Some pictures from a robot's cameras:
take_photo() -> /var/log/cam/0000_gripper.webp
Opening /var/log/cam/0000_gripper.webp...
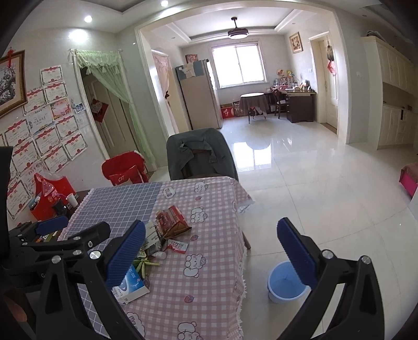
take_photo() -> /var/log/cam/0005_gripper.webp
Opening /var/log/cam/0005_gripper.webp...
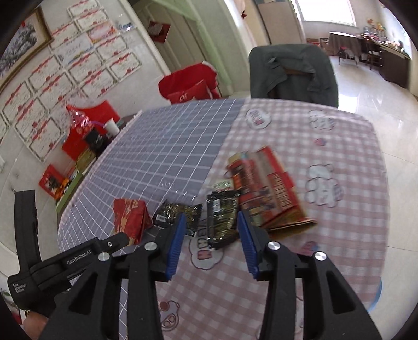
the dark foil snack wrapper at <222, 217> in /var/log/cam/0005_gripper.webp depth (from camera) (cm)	22.6
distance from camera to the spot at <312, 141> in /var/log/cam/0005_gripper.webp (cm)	26.4
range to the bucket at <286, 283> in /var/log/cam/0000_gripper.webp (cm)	76.6
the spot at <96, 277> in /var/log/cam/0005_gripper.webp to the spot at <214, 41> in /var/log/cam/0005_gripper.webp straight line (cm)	237.4
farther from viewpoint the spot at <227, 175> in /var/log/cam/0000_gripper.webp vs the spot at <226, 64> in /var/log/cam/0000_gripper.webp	spot at <226, 64> in /var/log/cam/0000_gripper.webp
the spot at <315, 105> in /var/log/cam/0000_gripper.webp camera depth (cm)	299.2
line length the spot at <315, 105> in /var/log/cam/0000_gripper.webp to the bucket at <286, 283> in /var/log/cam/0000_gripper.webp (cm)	382.3
